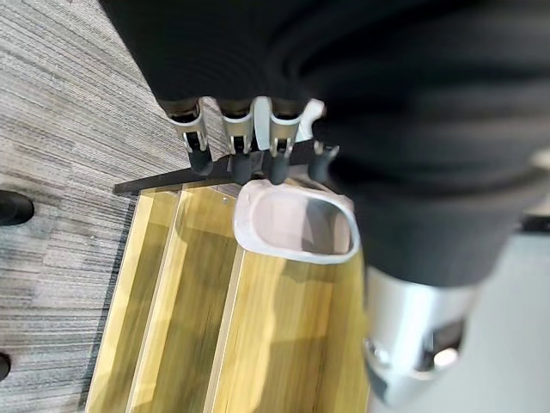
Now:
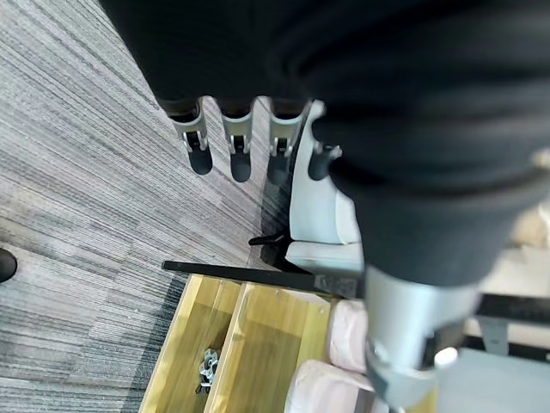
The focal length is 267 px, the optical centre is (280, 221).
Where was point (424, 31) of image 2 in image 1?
on the gripper
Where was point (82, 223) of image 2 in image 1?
[4, 147]
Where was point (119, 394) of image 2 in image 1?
[91, 314]
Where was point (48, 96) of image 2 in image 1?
out of view
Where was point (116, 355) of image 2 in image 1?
[80, 280]
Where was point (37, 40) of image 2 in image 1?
out of view
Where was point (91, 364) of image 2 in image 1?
[53, 289]
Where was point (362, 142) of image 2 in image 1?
on the gripper
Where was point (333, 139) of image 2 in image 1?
on the gripper
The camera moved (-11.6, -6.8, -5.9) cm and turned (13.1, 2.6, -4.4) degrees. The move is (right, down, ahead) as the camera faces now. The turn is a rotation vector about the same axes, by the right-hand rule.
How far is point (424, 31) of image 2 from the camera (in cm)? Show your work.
In image 1: it moves with the camera, so can't triangulate
Estimated depth ≈ 4.0 cm
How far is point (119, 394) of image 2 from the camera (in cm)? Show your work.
In image 1: (91, 314)
Lens distortion: small
Corrected for the turn = (91, 314) rotated by (-13.1, -2.6, 4.4) degrees = (39, 376)
Disparity in x = 39 - 119 = -80 px
Pixels from centre = 39 - 280 = -241 px
Depth = (focal length × move right - pixels from centre × move ahead) / disparity = (267 × (-11.6) - (-241) × (-5.9)) / (-80) = (-3097.2 - 1421.9) / (-80) = -4519.1 / (-80) = 56.5 cm
